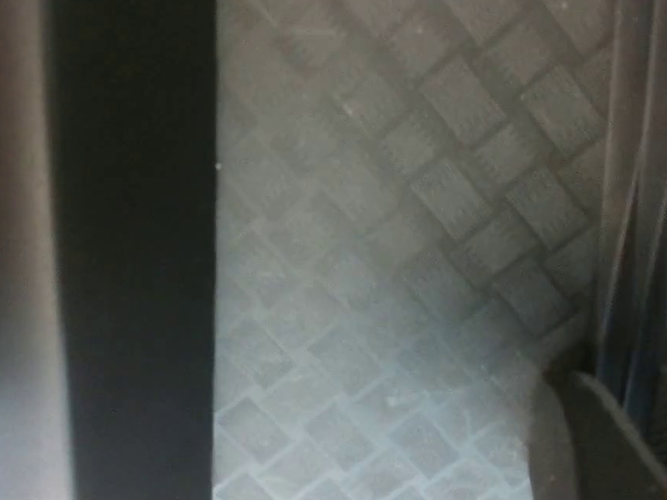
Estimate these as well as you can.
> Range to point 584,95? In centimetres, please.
10.1 cm
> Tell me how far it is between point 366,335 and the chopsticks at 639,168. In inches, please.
1.9 in
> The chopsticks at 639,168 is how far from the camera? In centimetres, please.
10.3 cm
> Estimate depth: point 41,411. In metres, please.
0.093 m
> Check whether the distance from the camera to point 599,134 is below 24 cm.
yep
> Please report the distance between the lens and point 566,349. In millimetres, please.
113 mm
